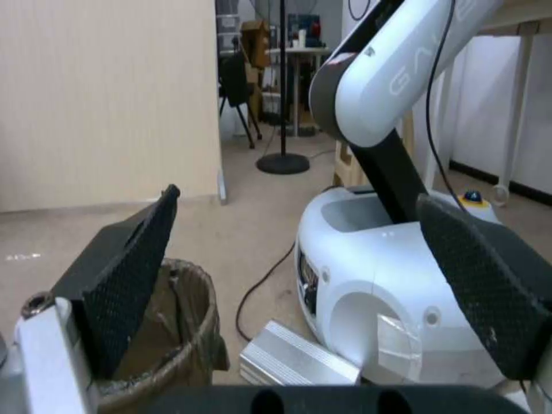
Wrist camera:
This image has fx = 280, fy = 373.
Query: How far away from the viewer does point (107, 117) sit, in feet? Digits only.
Result: 4
Query: How far does the camera sit from point (156, 103), in feet? Digits only.
Result: 4
Query: How much extra distance from the camera does point (230, 156) have compared with the trash can seen at (179, 322), in feet? Digits only.
Result: 6
Query: Please compute the straight-line distance between point (230, 156) and the trash can seen at (179, 322). Use feet. Digits only.
Result: 6
